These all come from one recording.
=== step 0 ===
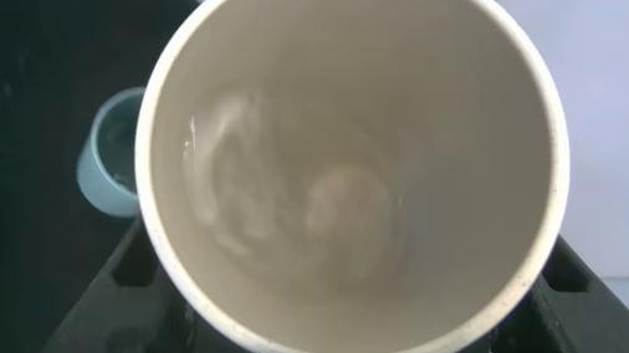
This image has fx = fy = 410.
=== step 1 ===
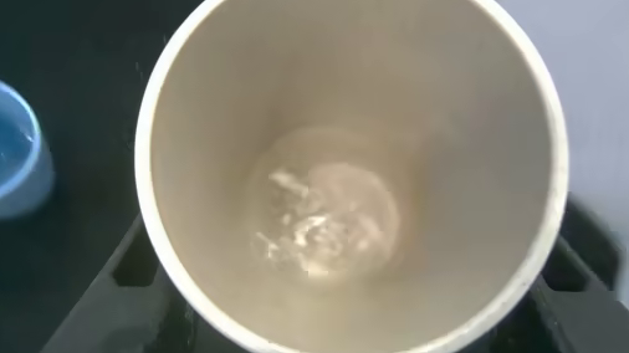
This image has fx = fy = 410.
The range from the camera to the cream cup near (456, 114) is 10.1 cm.
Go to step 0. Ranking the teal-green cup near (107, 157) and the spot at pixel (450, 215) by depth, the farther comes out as the teal-green cup near (107, 157).
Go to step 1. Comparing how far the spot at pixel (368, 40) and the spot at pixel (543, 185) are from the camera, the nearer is the spot at pixel (543, 185).
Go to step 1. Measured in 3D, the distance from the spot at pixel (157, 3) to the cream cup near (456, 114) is 37.8 cm.
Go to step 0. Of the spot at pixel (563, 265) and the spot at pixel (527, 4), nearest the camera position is the spot at pixel (563, 265).
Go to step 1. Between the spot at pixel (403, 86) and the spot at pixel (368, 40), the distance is 1.7 cm.
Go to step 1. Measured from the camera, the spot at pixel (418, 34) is 9.3 cm away.
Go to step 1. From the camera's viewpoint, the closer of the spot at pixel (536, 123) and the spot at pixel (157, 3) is the spot at pixel (536, 123).
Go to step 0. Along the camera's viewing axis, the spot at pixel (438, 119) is 10.7 cm out.
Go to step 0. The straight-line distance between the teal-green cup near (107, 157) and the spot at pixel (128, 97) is 3.8 cm.
